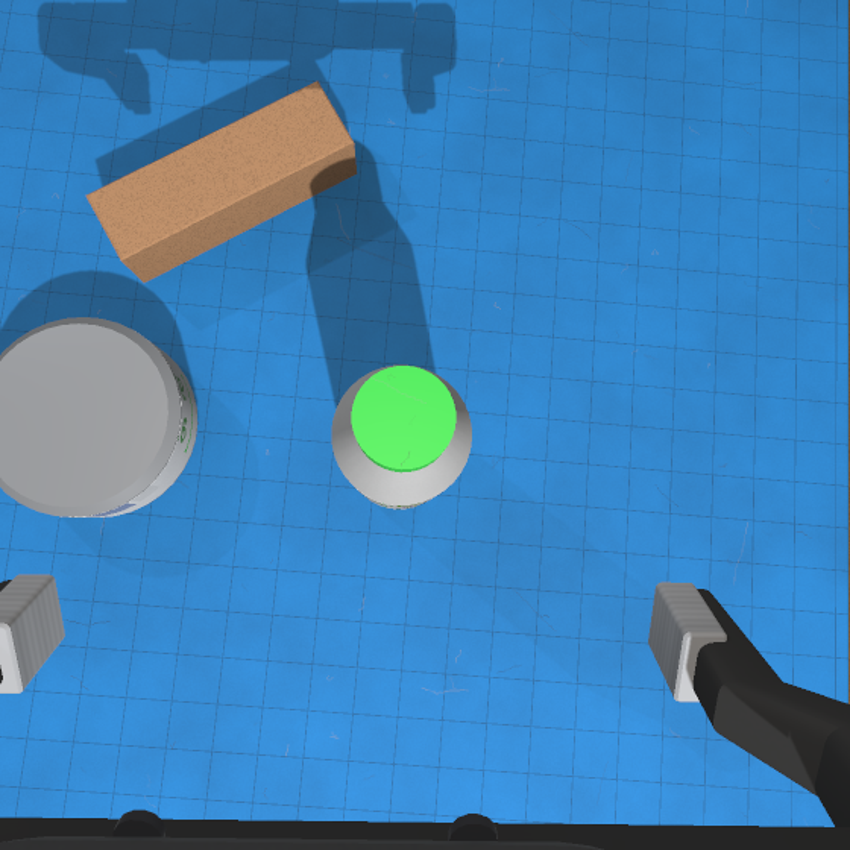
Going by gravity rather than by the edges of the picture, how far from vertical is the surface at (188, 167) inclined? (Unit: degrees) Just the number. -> 90
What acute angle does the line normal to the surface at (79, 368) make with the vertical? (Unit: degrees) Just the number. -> 0
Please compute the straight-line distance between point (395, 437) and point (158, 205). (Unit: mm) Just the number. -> 184
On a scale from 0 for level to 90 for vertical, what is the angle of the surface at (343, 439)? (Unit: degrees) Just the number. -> 67
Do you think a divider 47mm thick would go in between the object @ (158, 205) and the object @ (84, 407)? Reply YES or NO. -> NO
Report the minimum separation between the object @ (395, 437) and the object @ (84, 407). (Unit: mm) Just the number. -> 69
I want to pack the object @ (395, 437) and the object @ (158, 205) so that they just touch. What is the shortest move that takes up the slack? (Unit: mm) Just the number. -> 108
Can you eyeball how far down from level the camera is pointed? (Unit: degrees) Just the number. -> 82
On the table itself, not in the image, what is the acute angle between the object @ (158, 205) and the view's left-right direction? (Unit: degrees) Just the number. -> 30
